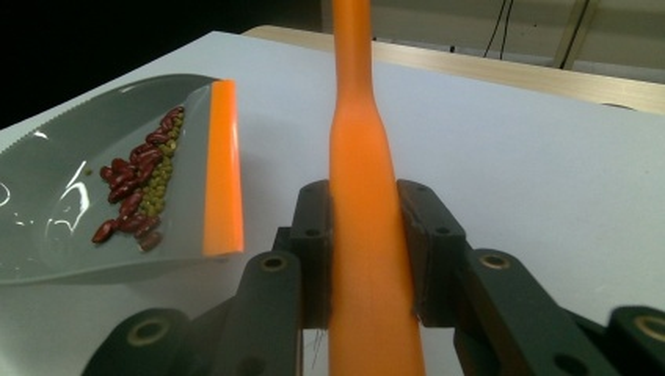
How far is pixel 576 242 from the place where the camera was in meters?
0.201

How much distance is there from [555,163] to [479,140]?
57 mm

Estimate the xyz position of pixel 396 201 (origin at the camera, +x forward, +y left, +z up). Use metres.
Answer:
(0.105, -0.020, -0.004)

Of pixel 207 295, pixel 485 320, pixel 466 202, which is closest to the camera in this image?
pixel 485 320

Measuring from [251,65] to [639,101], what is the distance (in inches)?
16.57

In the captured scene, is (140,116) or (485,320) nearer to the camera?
(485,320)

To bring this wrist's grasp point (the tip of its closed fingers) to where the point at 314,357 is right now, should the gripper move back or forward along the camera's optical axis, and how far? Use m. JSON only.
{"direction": "forward", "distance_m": 0.051}

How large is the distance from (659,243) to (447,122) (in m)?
0.163

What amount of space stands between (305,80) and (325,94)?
0.045 meters

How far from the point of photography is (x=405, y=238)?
9.2cm

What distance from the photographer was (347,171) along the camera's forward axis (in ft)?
0.389

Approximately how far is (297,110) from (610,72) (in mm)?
1322

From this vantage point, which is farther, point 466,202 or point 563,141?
point 563,141

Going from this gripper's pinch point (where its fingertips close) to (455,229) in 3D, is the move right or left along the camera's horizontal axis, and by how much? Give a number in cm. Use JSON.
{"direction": "right", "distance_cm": 1.9}

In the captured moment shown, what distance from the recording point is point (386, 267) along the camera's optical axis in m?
0.086

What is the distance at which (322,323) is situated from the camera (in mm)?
81

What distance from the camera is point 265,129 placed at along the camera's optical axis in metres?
0.325

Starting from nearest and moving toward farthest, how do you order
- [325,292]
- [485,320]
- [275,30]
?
[485,320] < [325,292] < [275,30]

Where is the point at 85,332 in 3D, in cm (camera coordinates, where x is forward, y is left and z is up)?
(19.2, 14.0, -8.3)

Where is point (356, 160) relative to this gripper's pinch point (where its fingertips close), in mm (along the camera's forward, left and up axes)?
(11, 0, 16)

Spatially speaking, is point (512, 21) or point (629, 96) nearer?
point (629, 96)

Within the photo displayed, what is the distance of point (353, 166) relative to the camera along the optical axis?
12.0 centimetres

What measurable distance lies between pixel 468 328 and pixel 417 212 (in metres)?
0.030

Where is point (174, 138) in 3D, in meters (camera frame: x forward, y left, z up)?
(0.233, 0.108, 0.033)

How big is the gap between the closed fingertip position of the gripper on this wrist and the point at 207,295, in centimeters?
13.4

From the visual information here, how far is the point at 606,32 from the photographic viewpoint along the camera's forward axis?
3.605ft

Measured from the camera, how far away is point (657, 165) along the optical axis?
0.238 m
